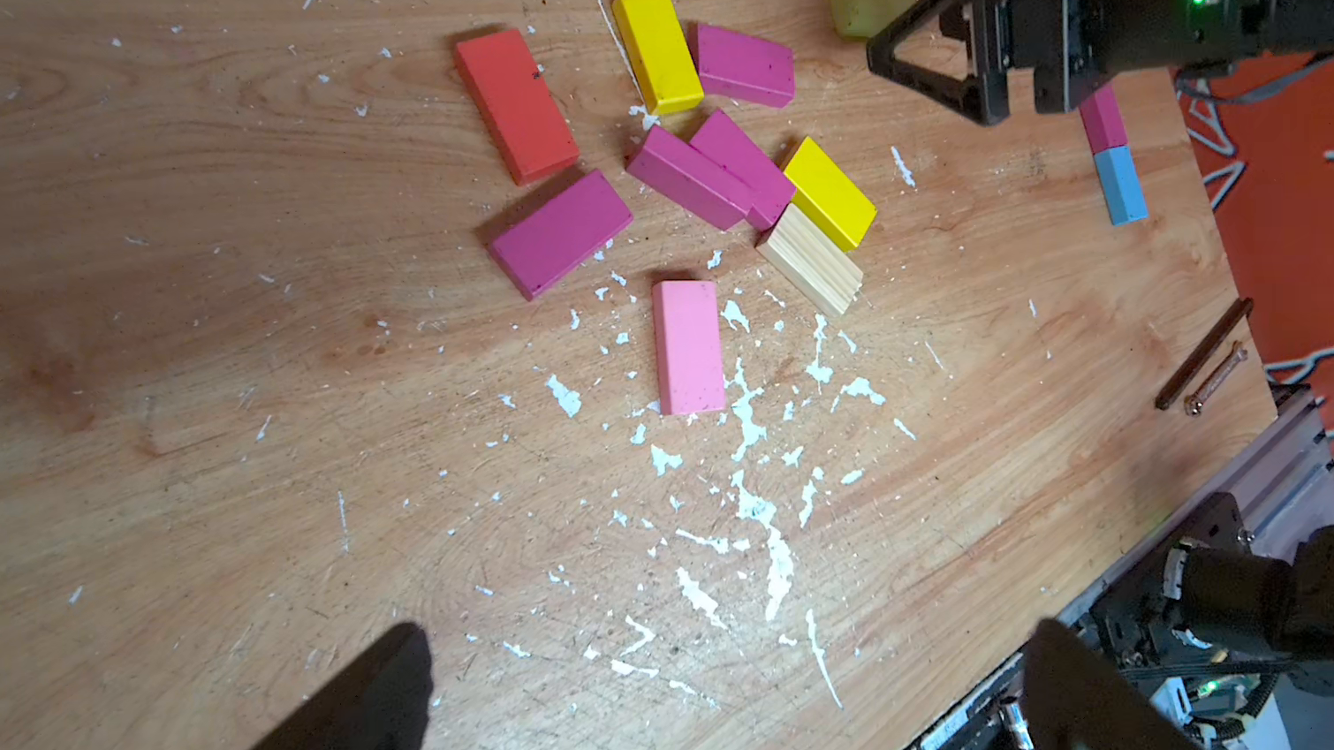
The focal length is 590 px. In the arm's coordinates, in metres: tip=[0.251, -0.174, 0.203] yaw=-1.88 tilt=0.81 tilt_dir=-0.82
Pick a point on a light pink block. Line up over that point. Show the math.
Light pink block: at (685, 301)
Going straight down, the gripper lands at: (531, 529)
Error right in the picture ≈ 0.063 m
Error up in the picture ≈ 0.097 m
Picture right, in the arm's axes = (cos(yaw), sin(yaw)) = (cos(-1.88), sin(-1.88)) = (-0.304, -0.953)
Picture up, in the arm's axes = (-sin(yaw), cos(yaw)) = (0.953, -0.304)
Move = error right × picture right + error up × picture up = 0.063 × (-0.304, -0.953) + 0.097 × (0.953, -0.304) = (0.073, -0.090) m
Target = tip + move = (0.251, -0.174) + (0.073, -0.090) = (0.324, -0.264) m
Length of the move = √(0.073² + (-0.090)²) = 0.116 m
Lined up before the move (within 0.02 m)? 0.116 ≥ 0.02, so no
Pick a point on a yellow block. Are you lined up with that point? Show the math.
Yellow block: at (643, 11)
Going straight down, the gripper lands at: (531, 529)
Error right in the picture ≈ 0.036 m
Error up in the picture ≈ 0.234 m
Picture right, in the arm's axes = (cos(yaw), sin(yaw)) = (cos(-1.88), sin(-1.88)) = (-0.304, -0.953)
Picture up, in the arm's axes = (-sin(yaw), cos(yaw)) = (0.953, -0.304)
Move = error right × picture right + error up × picture up = 0.036 × (-0.304, -0.953) + 0.234 × (0.953, -0.304) = (0.212, -0.105) m
Target = tip + move = (0.251, -0.174) + (0.212, -0.105) = (0.463, -0.279) m
Length of the move = √(0.212² + (-0.105)²) = 0.237 m
Lined up (within 0.02 m)? 0.237 ≥ 0.02, so no
